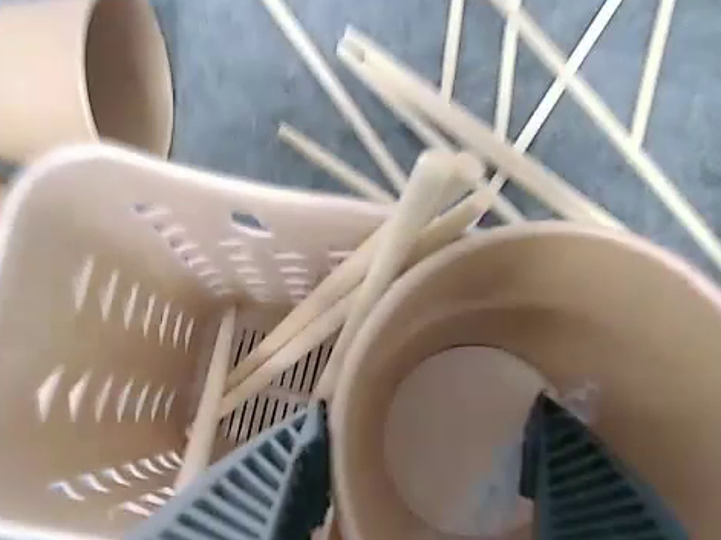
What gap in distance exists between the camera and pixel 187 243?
0.186m

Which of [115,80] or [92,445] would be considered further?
[115,80]

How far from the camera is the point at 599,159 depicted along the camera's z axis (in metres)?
0.281

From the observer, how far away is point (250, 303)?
257mm

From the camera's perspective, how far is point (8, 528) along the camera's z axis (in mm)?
131

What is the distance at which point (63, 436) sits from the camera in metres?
0.166

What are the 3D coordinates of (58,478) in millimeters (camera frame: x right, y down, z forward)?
(-68, 47, 159)

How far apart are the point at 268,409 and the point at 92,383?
0.091 m

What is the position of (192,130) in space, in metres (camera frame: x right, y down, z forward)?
(-0.067, -0.055, 0.283)

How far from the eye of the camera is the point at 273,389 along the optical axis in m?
0.263

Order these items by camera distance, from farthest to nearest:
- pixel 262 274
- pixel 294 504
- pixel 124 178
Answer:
pixel 262 274 > pixel 124 178 > pixel 294 504

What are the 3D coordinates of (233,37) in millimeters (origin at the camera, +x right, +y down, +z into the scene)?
(-51, -94, 287)

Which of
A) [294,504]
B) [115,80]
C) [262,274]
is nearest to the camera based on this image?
[294,504]

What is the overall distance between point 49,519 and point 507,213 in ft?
0.650

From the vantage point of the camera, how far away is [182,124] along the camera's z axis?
0.283 metres

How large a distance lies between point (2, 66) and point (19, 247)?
4.85 inches

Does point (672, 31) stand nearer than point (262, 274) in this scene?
No

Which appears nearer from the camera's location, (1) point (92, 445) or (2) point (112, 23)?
(1) point (92, 445)

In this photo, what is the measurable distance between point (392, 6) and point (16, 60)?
0.465ft

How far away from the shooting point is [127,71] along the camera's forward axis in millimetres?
279

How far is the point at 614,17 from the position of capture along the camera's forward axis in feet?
0.941

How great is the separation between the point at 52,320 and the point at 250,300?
0.101 metres

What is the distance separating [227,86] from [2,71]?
0.081m
